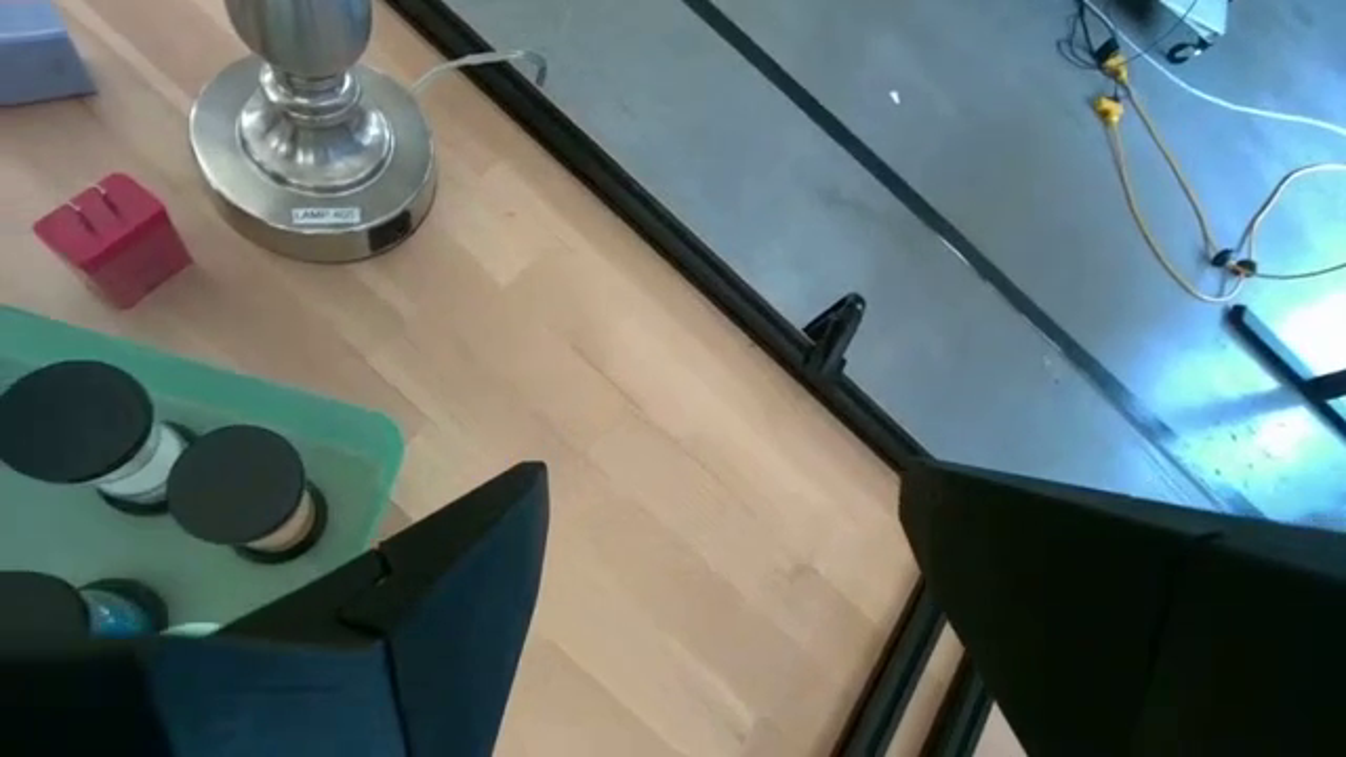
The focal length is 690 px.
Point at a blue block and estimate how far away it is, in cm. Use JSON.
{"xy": [45, 74], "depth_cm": 36.3}
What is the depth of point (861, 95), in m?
1.93
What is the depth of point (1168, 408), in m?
1.98
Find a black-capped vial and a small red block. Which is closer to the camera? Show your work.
Black-capped vial: at (80, 432), depth ≈ 25.0 cm
Small red block: at (110, 232), depth ≈ 31.7 cm
Depths: 25.0 < 31.7
Answer: black-capped vial
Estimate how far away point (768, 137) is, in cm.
176.2
